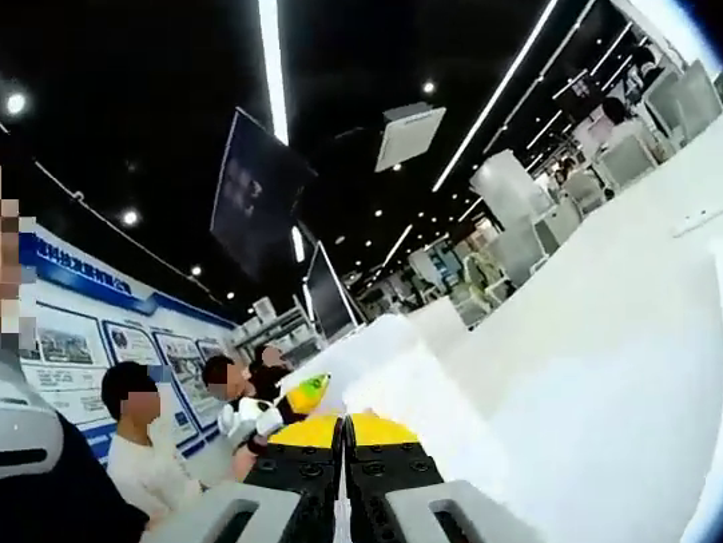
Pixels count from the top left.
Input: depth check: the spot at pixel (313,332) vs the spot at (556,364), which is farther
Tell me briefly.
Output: The spot at pixel (313,332), it's more distant.
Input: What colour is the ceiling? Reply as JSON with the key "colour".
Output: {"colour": "black"}
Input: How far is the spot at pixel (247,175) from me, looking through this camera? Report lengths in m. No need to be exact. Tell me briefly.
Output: It's 0.79m away.
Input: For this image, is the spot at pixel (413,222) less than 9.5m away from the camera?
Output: Yes.
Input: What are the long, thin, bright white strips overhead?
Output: Ceiling lights
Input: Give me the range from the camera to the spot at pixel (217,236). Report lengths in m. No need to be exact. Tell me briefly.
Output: About 1.07m from the camera.
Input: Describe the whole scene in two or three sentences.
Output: This is a tilted, wide-angle view of an indoor office or showroom, with a gripper at the bottom edge. A few people are on the left in front of a wall of display boards, and a large white surface fills much of the right side. Chairs and more people can be seen in the background at the upper right.
